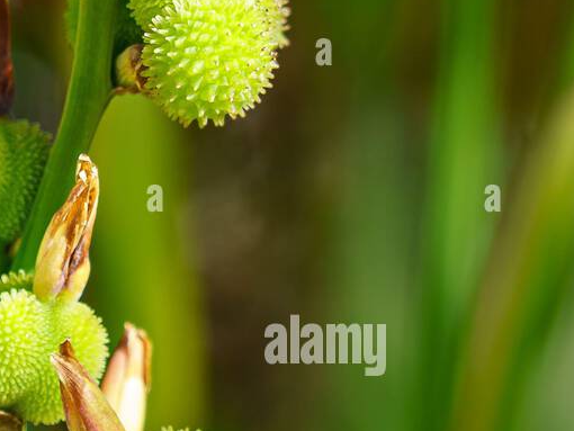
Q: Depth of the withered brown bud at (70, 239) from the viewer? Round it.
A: 0.19 m
